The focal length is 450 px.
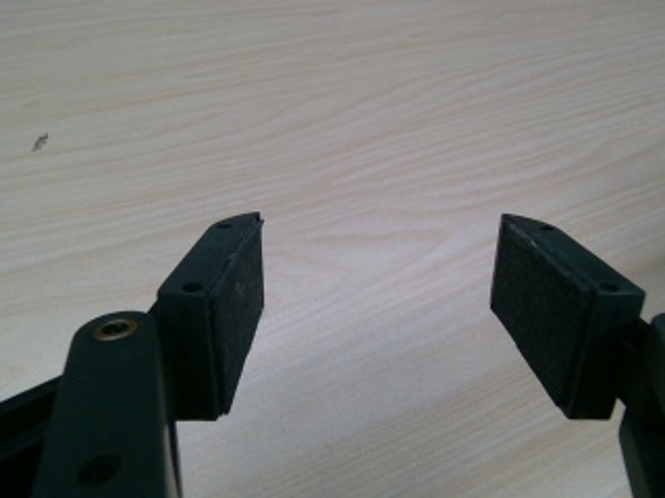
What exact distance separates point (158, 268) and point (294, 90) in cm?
16.2

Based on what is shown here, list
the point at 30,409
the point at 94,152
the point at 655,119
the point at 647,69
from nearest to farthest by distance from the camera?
the point at 30,409
the point at 94,152
the point at 655,119
the point at 647,69

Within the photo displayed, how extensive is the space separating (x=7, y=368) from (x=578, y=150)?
1.077ft

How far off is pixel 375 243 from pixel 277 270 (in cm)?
5.2

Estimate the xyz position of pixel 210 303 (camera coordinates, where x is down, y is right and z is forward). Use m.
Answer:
(0.009, -0.020, 0.077)

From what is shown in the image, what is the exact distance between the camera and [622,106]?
1.055 feet

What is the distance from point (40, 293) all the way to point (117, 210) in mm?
54

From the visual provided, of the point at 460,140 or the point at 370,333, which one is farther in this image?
the point at 460,140

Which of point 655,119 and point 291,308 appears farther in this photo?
point 655,119

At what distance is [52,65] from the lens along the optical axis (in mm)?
313

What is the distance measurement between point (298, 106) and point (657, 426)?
0.271m

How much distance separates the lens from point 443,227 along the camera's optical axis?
24.0 centimetres

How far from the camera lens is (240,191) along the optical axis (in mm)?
249

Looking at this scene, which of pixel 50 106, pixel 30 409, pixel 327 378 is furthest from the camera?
pixel 50 106

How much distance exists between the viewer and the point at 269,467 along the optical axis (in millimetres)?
165

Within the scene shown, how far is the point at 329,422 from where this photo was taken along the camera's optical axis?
17.5 centimetres

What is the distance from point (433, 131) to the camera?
0.953 feet

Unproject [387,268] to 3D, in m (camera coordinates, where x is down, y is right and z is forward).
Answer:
(0.010, 0.027, 0.221)

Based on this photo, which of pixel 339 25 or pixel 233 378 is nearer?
pixel 233 378

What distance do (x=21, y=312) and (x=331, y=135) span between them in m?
0.185

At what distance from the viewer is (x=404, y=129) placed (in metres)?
0.290

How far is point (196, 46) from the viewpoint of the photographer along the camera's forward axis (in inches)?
13.34

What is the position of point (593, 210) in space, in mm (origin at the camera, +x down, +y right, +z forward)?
(-22, 151, 254)
